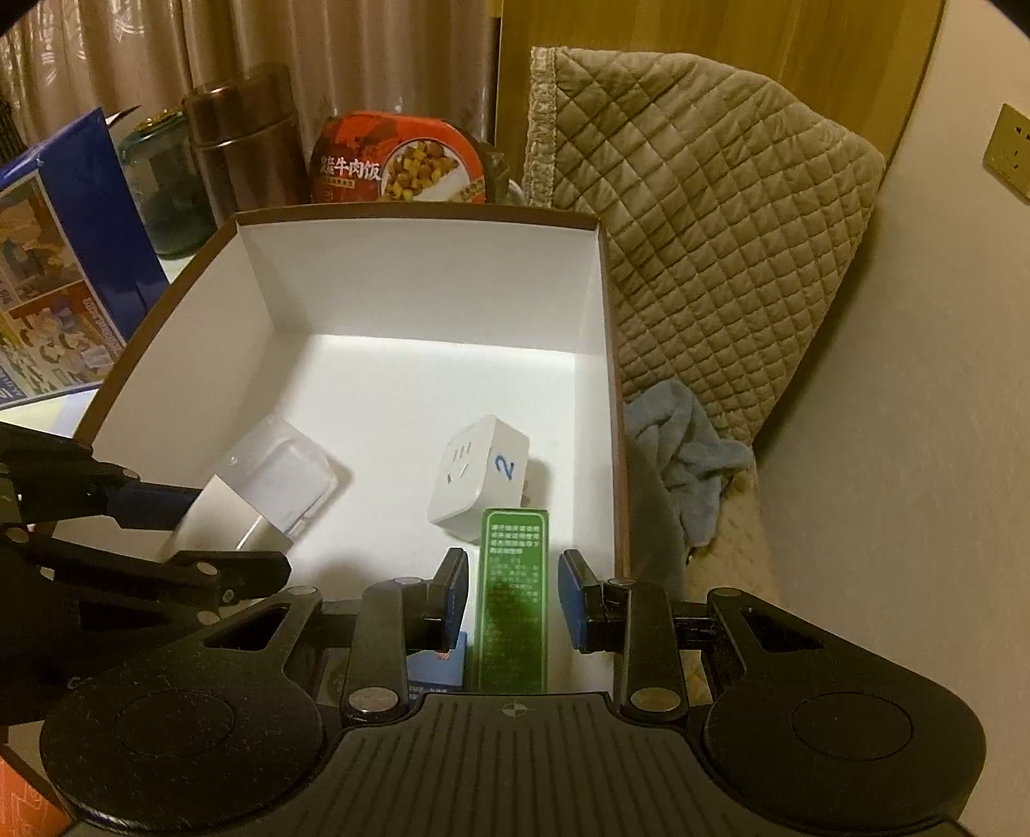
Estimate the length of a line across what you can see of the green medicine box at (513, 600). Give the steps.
Physical size ≈ 2.8 cm
Opposite edges: (478, 600), (547, 601)
Size in pixels = √((547 - 478)² + (601 - 600)²) = 69 px
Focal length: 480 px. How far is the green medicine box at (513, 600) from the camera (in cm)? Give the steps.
Distance from the camera = focal length × physical size / size in pixels = 480 × 2.8 / 69 = 19.5 cm
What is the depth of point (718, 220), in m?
0.444
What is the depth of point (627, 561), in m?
0.145
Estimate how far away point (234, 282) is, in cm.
27.3
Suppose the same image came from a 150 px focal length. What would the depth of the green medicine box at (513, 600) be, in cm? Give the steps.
Distance from the camera = focal length × physical size / size in pixels = 150 × 2.8 / 69 = 6.1 cm
